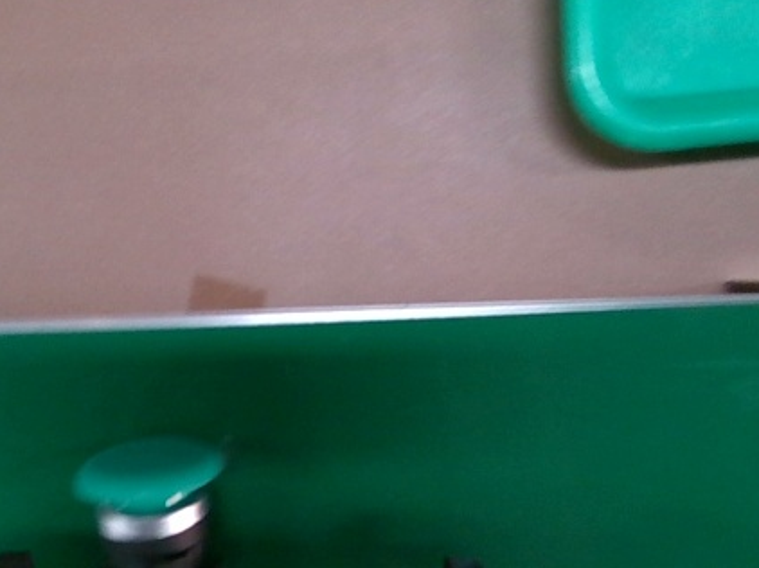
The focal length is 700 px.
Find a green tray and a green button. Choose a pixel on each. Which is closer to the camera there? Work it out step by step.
Green tray: pixel (711, 9), depth ≈ 24.9 cm
Green button: pixel (144, 477), depth ≈ 19.0 cm
Comparison: 19.0 < 24.9
Closer to the camera: green button
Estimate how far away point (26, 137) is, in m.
0.276
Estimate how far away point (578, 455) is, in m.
0.195
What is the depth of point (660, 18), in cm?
25.0
